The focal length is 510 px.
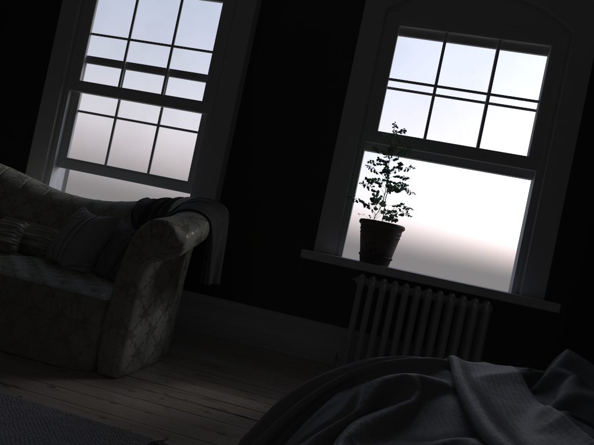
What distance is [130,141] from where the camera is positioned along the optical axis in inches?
186

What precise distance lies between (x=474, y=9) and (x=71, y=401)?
4.05 m

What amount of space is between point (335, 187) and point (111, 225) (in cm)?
179

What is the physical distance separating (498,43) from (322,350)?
290cm

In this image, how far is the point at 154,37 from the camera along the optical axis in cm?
466

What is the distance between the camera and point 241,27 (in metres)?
4.48

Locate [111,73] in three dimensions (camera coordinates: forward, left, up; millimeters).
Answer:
(4719, 1706, 1465)

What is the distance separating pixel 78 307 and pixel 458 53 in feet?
11.3

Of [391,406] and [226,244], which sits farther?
[226,244]

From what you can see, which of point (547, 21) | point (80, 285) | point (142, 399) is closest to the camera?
point (142, 399)

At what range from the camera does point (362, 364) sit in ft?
5.84

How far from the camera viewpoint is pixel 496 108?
416 cm

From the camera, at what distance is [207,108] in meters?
4.53

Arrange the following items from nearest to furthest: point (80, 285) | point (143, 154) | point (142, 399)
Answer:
point (142, 399)
point (80, 285)
point (143, 154)

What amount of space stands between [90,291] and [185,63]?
2429 mm

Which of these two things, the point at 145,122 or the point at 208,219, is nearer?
the point at 208,219

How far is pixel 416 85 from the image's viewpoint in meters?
4.27

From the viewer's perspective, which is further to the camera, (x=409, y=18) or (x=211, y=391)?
(x=409, y=18)

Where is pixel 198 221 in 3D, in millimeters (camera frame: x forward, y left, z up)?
(3099, 592, 67)

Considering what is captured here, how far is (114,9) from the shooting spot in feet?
15.5

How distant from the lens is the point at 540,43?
410 cm

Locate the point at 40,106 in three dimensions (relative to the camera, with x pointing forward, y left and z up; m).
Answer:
(4.76, 2.37, 1.17)

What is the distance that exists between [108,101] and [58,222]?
1352mm
